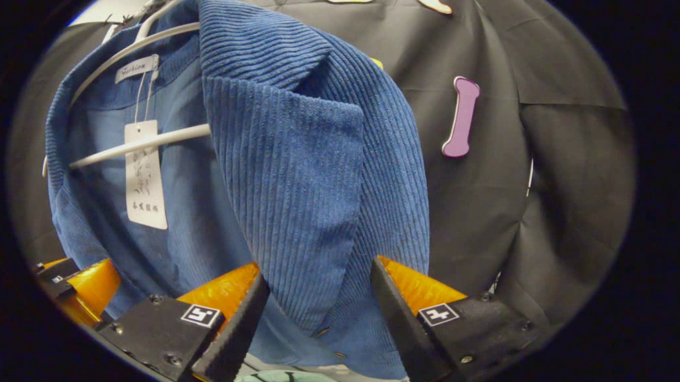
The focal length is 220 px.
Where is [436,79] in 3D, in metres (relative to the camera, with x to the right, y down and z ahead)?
(0.297, -0.365, 0.494)

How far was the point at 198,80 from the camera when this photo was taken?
8.7 cm

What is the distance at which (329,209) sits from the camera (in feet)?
0.35

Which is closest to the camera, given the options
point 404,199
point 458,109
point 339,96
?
point 339,96

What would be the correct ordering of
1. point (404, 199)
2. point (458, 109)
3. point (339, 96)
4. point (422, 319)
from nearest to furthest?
point (422, 319) → point (339, 96) → point (404, 199) → point (458, 109)

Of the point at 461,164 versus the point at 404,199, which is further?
the point at 461,164

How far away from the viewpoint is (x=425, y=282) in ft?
0.33

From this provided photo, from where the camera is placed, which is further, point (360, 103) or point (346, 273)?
point (346, 273)

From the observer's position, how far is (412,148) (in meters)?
0.12

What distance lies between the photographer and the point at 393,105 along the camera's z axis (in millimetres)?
109

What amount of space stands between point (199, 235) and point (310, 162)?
98 mm

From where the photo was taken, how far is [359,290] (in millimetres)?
143

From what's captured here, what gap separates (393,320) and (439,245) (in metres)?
0.75

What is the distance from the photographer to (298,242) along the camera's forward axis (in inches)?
4.08

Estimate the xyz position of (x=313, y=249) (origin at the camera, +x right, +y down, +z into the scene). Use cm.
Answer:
(-1.3, 3.6, 10.8)

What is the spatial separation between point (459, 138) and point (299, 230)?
0.65 meters

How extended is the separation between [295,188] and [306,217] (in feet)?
0.06

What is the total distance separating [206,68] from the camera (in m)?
0.06

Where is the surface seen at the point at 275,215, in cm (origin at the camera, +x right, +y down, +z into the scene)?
(-3.0, 1.4, 9.6)

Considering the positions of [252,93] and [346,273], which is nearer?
[252,93]

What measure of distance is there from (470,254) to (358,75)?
36.20 inches

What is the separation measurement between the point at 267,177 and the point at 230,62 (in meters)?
0.06

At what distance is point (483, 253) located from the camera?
0.72m
